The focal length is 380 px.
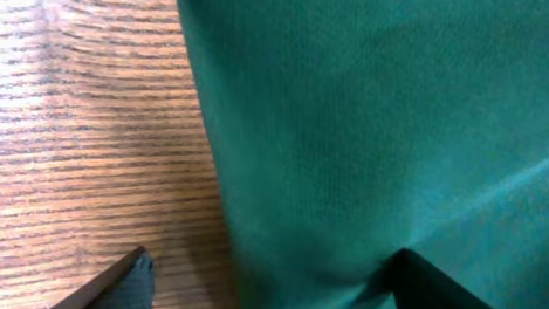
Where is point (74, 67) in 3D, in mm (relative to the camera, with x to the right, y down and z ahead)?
(-39, -17, 72)

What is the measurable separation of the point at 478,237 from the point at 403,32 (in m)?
0.07

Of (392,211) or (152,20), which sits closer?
(152,20)

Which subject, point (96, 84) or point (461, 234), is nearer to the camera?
point (96, 84)

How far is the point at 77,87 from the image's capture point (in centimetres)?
7.4

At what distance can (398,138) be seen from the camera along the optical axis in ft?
0.29

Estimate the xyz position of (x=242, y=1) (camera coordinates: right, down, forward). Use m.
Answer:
(-0.006, -0.028, 0.069)

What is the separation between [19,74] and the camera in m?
0.07

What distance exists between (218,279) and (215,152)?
41 millimetres

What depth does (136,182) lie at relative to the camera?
0.09 metres

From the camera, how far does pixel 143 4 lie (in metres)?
0.07

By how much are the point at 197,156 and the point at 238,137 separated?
13 mm

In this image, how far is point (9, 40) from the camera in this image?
67mm

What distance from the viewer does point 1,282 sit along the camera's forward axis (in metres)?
0.09

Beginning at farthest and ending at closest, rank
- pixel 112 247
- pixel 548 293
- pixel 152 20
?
pixel 548 293, pixel 112 247, pixel 152 20

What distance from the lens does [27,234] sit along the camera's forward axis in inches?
3.42

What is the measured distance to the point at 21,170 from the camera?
3.13 inches

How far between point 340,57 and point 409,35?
1.6cm

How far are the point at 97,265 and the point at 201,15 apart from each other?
0.218 feet

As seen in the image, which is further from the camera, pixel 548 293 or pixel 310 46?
pixel 548 293

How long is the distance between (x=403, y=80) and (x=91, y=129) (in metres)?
0.07

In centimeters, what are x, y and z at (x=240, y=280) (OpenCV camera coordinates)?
(-0.9, 3.4, 10.6)

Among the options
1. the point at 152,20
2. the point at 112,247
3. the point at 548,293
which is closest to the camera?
the point at 152,20
